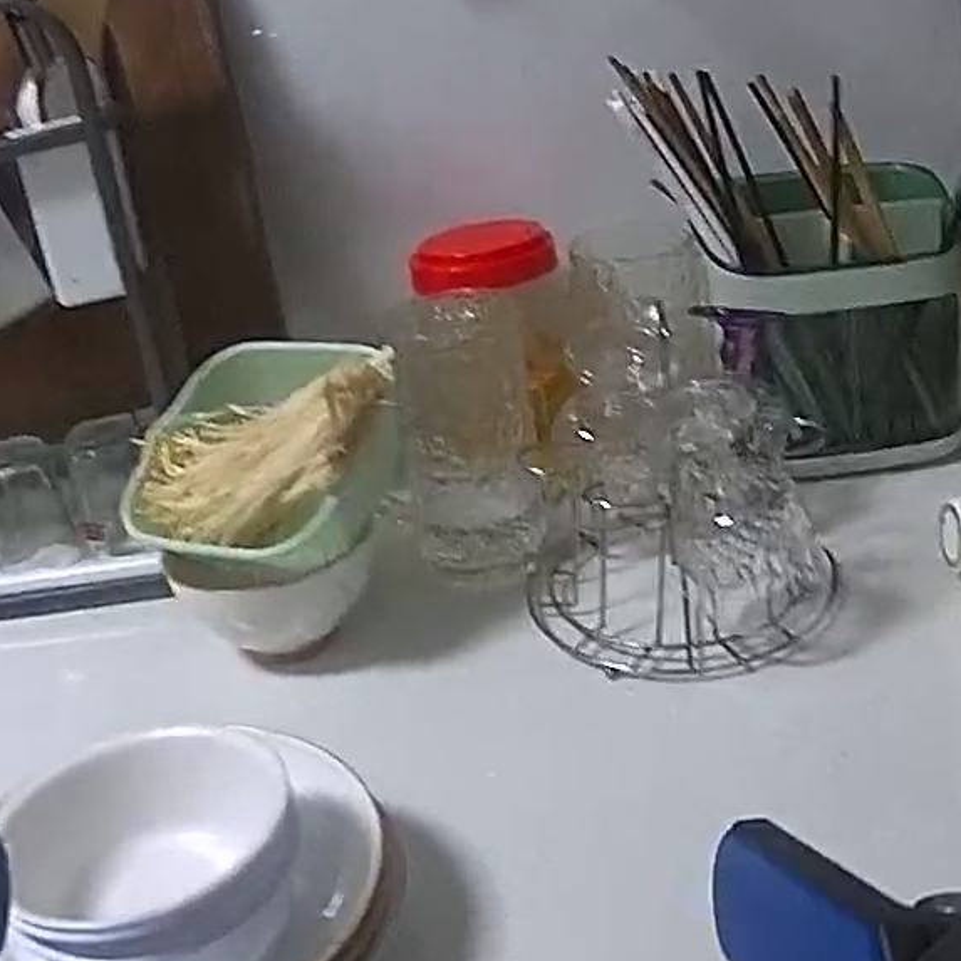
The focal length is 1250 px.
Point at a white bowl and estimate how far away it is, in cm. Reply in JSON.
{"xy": [264, 611], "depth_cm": 63.2}
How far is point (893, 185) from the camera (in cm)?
73.8
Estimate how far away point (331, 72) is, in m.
0.762
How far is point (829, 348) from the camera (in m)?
0.705
